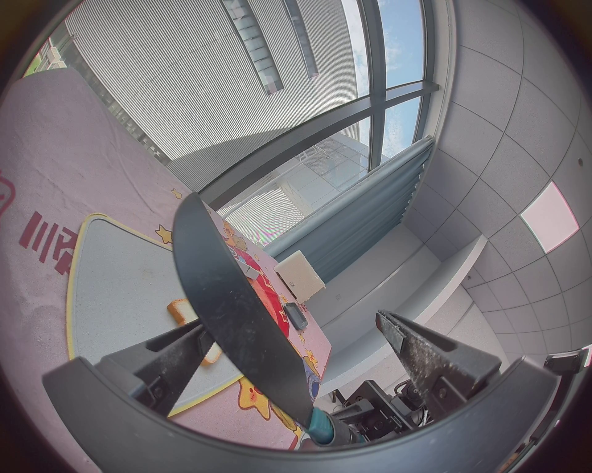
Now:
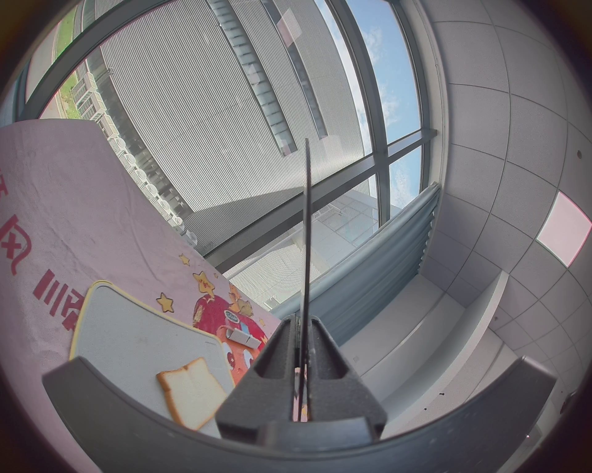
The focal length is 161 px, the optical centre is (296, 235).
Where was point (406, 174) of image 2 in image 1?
[399, 125]
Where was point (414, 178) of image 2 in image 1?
[408, 129]
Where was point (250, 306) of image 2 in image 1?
[244, 241]
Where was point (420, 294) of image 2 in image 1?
[399, 242]
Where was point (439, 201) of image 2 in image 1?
[431, 155]
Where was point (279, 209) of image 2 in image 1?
[265, 148]
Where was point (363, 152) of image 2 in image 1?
[357, 95]
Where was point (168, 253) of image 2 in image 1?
[160, 190]
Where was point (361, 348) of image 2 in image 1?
[342, 287]
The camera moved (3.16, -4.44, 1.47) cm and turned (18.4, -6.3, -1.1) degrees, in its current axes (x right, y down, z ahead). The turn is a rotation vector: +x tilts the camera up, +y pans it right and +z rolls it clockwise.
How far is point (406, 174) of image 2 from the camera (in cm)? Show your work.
Same point in image 1: (399, 125)
Lens distortion: too large to triangulate
Depth by eye ≈ 134.8 cm
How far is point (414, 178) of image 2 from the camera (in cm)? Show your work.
Same point in image 1: (408, 129)
Lens distortion: too large to triangulate
Depth by eye ≈ 145.6 cm
